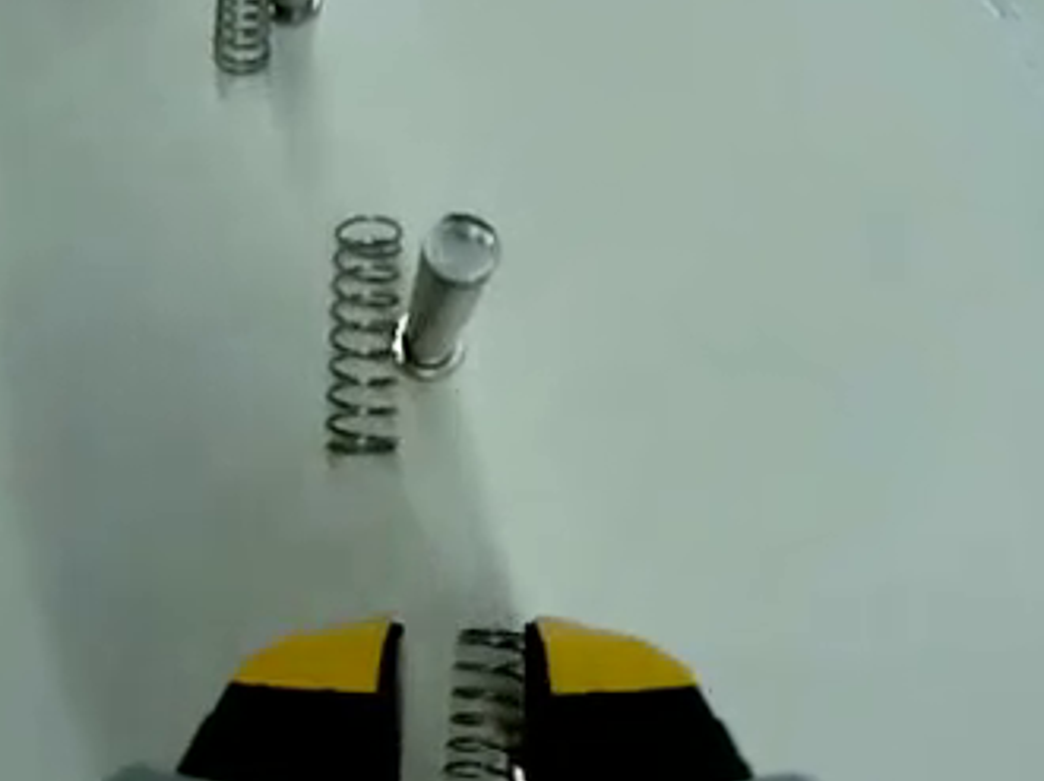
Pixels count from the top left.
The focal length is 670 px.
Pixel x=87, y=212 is 0 centimeters above the table.
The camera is 15 centimeters above the table.
